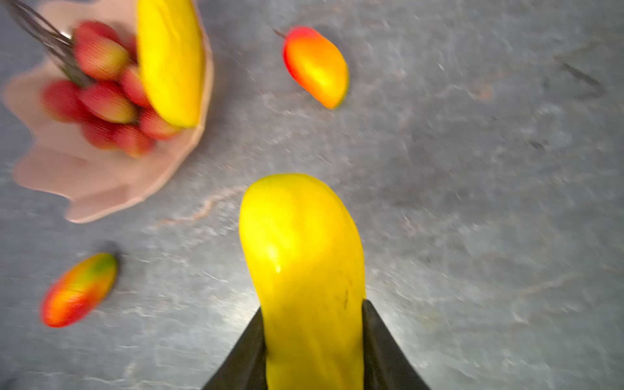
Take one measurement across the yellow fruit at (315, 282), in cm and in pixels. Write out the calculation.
True size: about 3.5 cm
Opposite edges: (257, 293), (364, 273)
Size in pixels = sqrt((364 - 257)^2 + (293 - 273)^2) = 109 px
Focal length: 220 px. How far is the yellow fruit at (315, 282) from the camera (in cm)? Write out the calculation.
Depth = focal length * true size / size in pixels = 220 * 3.5 / 109 = 7.1 cm
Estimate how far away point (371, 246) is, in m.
0.223
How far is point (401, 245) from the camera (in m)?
0.218
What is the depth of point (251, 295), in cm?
24.1
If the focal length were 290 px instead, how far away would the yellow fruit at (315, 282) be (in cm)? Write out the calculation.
Depth = focal length * true size / size in pixels = 290 * 3.5 / 109 = 9.3 cm
